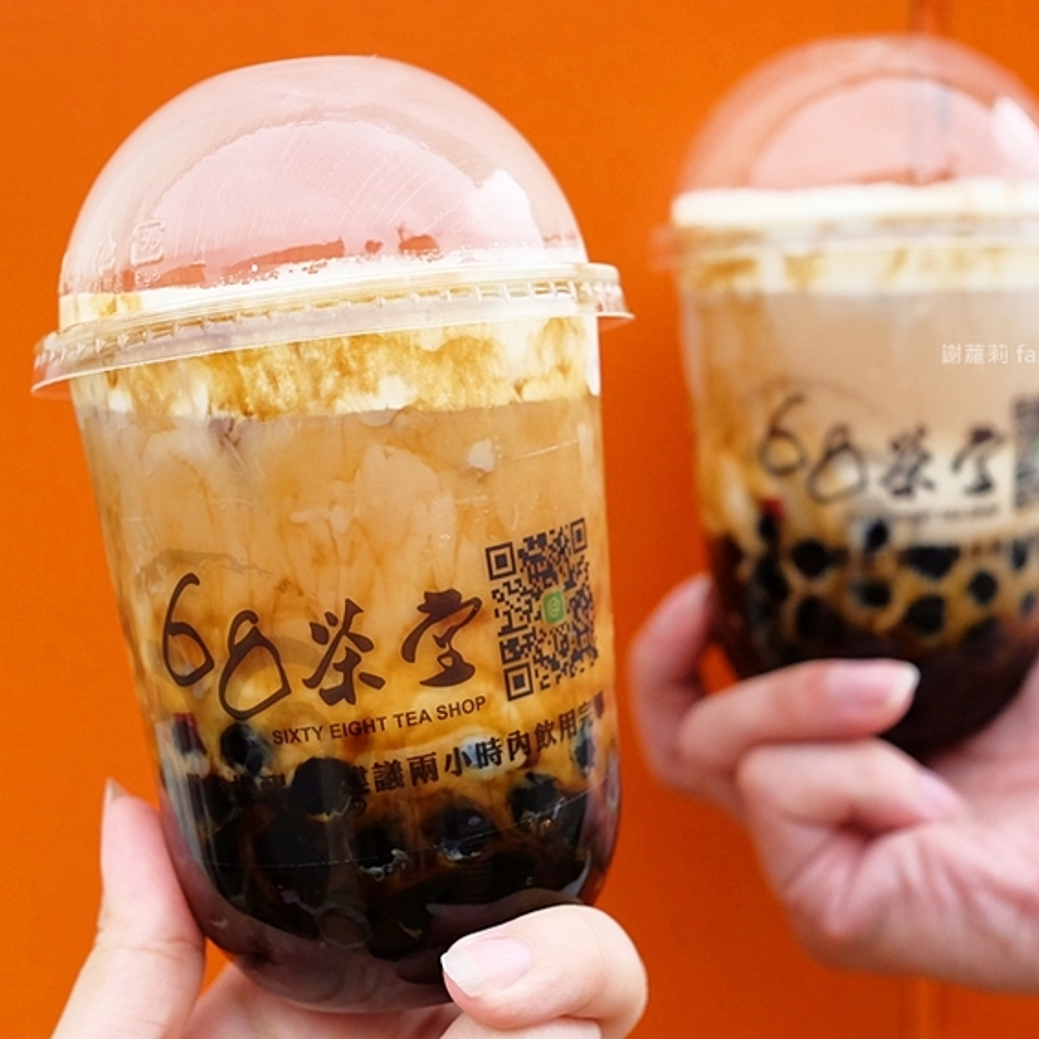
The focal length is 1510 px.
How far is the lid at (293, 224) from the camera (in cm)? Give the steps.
Edge pixels: (39, 346), (617, 272)
Actual size ≈ 9.9 cm
Size in pixels = sqrt((617 - 39)^2 + (346 - 272)^2) = 583 px
Distance from the camera = focal length * actual size / size in pixels = 1510 * 9.9 / 583 = 25.6 cm
